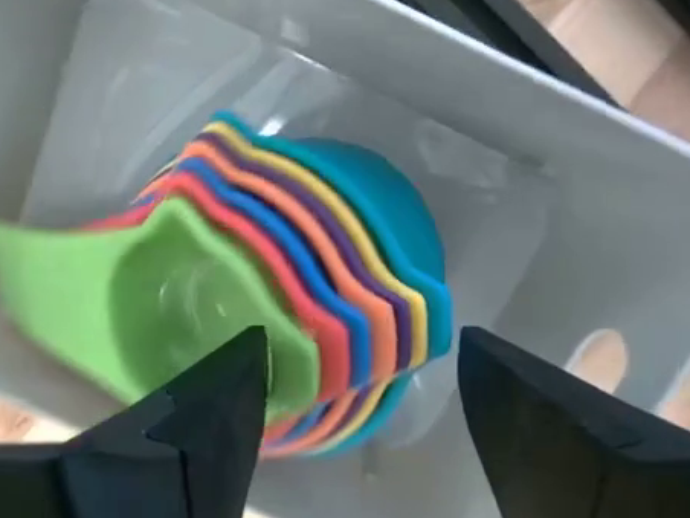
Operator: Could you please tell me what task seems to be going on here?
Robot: The gripper seems to be picking up or putting down a nested stack of colourful scoops in a bin.
Operator: What's the z-distance of the measuring cups at <281, 277> from the camera? A rough figure will do. Don't use digits.
Robot: Eleven centimetres.
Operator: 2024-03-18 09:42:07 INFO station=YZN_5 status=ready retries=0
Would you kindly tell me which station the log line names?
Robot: YZN_5
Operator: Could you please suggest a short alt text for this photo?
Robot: Colourful nested cups in a grey bin
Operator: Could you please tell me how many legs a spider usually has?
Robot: A spider usually has eight legs.
Operator: Camera-to-point <489, 343> range? A rough figure will do. Don't use digits.
Robot: Ten centimetres.
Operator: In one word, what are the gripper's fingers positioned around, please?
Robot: Cups
